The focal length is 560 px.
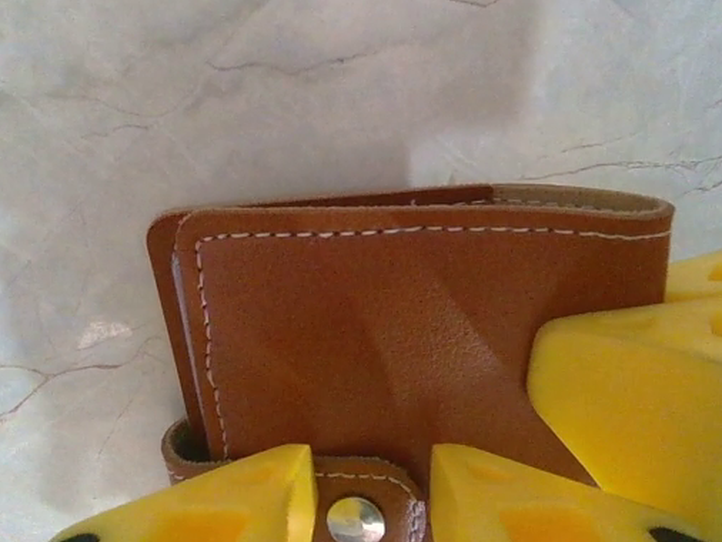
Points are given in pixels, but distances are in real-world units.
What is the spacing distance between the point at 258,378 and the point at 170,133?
1.60 inches

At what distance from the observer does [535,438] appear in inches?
3.65

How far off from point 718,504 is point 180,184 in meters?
0.085

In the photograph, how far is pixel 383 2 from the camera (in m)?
0.086

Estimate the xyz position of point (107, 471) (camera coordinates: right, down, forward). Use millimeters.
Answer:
(-49, 39, 109)

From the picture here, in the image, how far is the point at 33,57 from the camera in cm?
7.8

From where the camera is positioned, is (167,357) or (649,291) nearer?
(649,291)

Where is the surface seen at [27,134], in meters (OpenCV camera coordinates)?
(-0.049, -0.020, 0.082)

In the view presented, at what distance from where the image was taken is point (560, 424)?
0.085 metres

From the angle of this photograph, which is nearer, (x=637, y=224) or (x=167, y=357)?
(x=637, y=224)

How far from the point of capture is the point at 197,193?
0.300 feet

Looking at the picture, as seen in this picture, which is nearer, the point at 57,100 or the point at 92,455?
the point at 57,100

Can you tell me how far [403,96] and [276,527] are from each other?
0.220 ft

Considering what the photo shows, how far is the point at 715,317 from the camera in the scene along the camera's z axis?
74mm

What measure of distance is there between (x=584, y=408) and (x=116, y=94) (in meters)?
0.082

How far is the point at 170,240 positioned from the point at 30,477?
5.6 centimetres

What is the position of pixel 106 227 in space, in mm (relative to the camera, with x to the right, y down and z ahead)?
(-41, -7, 90)

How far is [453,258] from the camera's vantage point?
8.1 cm

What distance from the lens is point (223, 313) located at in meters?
0.085

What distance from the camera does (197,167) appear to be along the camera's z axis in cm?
9.0

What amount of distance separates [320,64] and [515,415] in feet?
0.211
